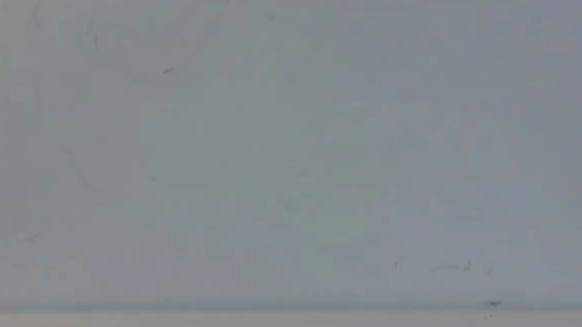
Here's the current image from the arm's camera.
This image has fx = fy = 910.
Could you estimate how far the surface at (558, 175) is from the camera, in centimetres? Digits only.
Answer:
61
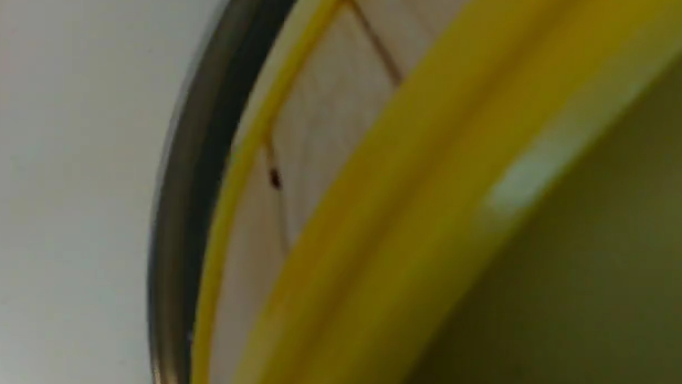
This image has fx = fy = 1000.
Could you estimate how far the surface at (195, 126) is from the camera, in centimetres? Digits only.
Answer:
23
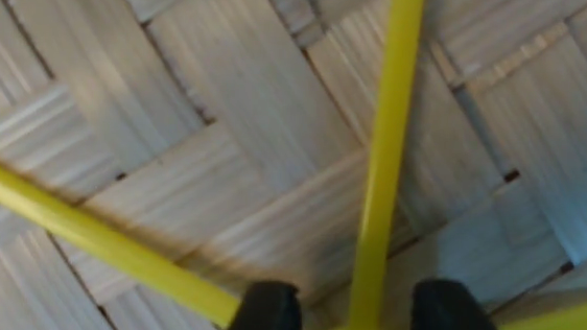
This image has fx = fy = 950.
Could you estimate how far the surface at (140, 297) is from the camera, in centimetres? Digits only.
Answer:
13
